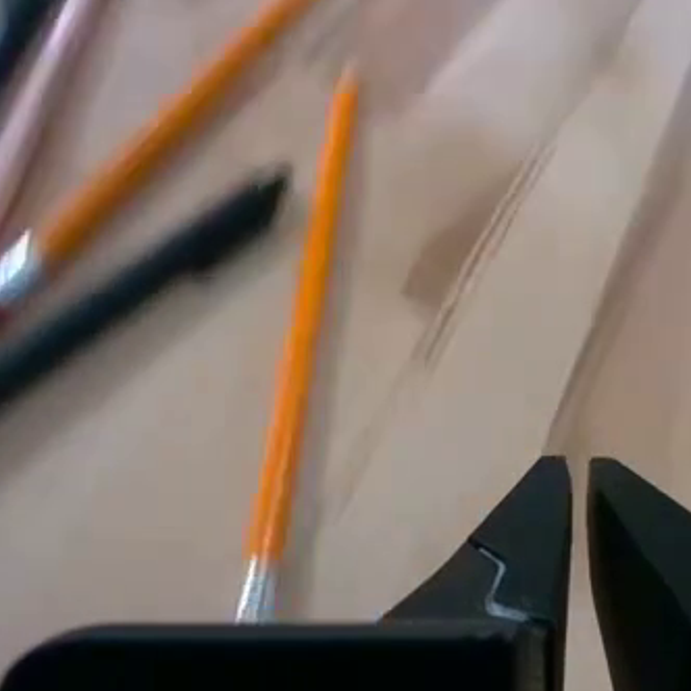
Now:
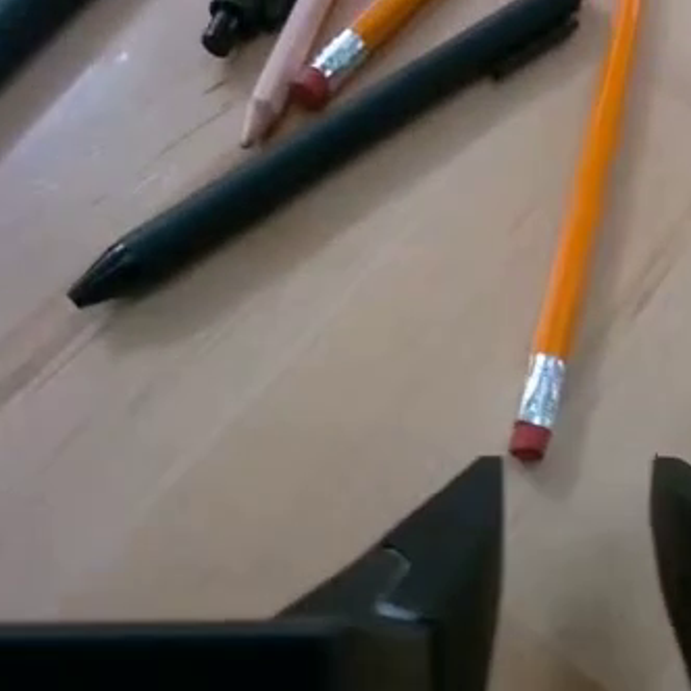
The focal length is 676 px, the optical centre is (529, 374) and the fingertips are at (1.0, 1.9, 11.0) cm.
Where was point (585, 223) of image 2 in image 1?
[291, 421]
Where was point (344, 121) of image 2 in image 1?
[20, 351]
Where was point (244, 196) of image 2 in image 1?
out of view
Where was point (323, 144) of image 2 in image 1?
out of view
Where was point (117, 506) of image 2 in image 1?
out of view
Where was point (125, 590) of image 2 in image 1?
out of view
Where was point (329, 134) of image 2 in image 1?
[2, 366]
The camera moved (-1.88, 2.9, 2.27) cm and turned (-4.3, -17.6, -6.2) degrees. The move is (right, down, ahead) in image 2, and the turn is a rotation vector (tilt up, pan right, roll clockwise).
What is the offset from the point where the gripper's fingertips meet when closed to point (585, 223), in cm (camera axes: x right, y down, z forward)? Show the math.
In image 1: (291, 421)
Lens distortion: small
Without the rotation = (291, 421) rotated by (4.3, 17.6, 6.2) degrees = (507, 355)
Shift in y = 355 - 223 = 132 px
Pixels from centre = 355 - 374 = -19 px
Depth = (focal length · move down - pixels from centre · move ahead) / shift = (676 · 2.9 - (-19) · 2.27) / 132 = (1960.4 - (-43.13)) / 132 = 2003.53 / 132 = 15.2 cm
Right of the camera = (x - centre x) · depth / focal length = (585 - 529) · 15.2 / 676 = 1.3 cm
Down from the camera = (y - centre y) · depth / focal length = (223 - 374) · 15.2 / 676 = -3.4 cm
From the fingertips = (right, down, depth) - fingertips = (1.3, -3.4, 15.2) - (1.0, 1.9, 11.0) = (0.3, -5.3, 4.2) cm
Would the fingertips close on that exact spot? no
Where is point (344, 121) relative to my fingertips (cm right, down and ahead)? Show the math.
In image 1: (20, 351)
Lens distortion: small
Without the rotation = (20, 351) rotated by (4.3, 17.6, 6.2) degrees = (295, 270)
Shift in y = 270 - 121 = 149 px
Pixels from centre = 270 - 374 = -104 px
Depth = (focal length · move down - pixels from centre · move ahead) / shift = (676 · 2.9 - (-104) · 2.27) / 149 = (1960.4 - (-236.08)) / 149 = 2196.48 / 149 = 14.7 cm
Right of the camera = (x - centre x) · depth / focal length = (344 - 529) · 14.7 / 676 = -4.0 cm
Down from the camera = (y - centre y) · depth / focal length = (121 - 374) · 14.7 / 676 = -5.5 cm
From the fingertips = (right, down, depth) - fingertips = (-4.0, -5.5, 14.7) - (1.0, 1.9, 11.0) = (-5.0, -7.4, 3.7) cm
Would the fingertips close on that exact spot? no
